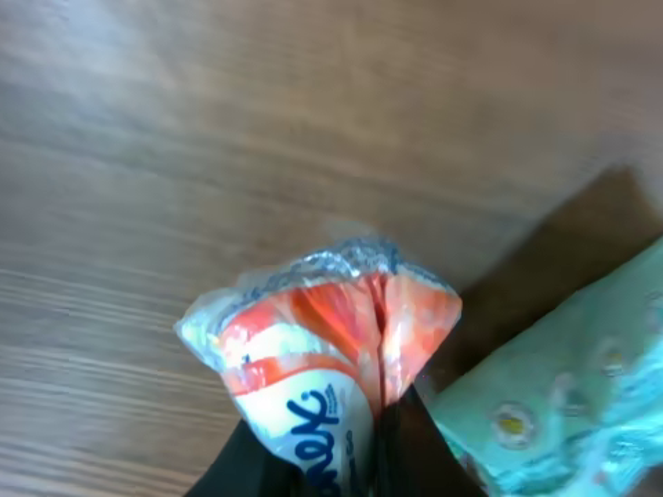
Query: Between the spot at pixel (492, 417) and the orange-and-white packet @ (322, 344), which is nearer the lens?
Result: The orange-and-white packet @ (322, 344).
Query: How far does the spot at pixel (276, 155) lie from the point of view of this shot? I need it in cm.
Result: About 14.5 cm.
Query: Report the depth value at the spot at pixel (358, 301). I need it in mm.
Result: About 74 mm.
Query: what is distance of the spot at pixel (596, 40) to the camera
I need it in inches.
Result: About 5.6 in.
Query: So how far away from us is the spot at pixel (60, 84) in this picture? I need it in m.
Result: About 0.136 m.
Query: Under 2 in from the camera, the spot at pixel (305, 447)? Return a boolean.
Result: False
